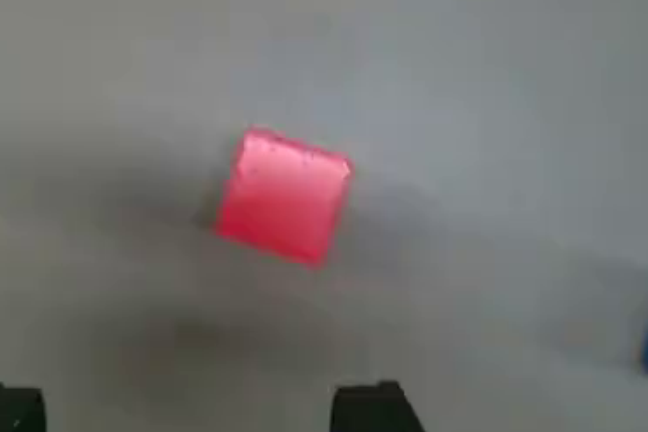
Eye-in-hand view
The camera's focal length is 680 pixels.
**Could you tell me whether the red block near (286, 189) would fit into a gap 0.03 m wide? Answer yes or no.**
No

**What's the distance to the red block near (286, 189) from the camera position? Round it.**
Approx. 0.30 m

